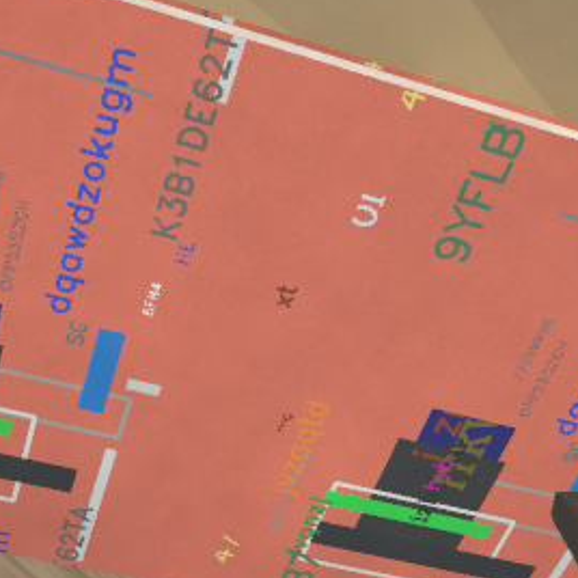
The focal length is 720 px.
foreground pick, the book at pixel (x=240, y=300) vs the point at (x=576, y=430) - the book at pixel (x=240, y=300)
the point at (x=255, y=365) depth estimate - 16.0cm
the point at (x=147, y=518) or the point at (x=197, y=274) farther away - the point at (x=147, y=518)
